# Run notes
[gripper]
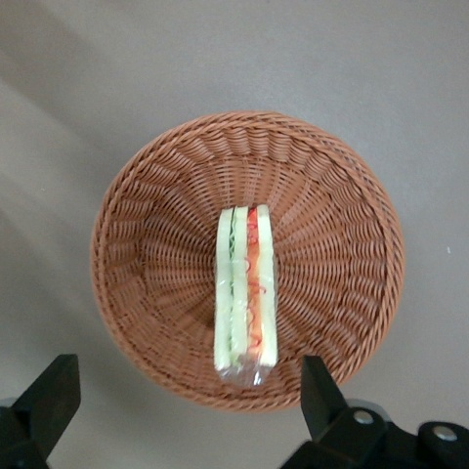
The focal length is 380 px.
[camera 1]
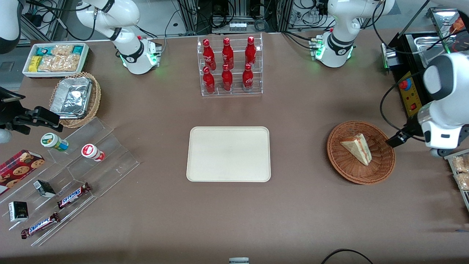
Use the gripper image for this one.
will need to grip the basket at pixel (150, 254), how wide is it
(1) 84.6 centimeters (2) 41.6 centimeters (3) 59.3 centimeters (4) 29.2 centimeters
(4)
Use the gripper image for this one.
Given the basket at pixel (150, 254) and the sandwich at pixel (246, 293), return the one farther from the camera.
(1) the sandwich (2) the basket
(2)
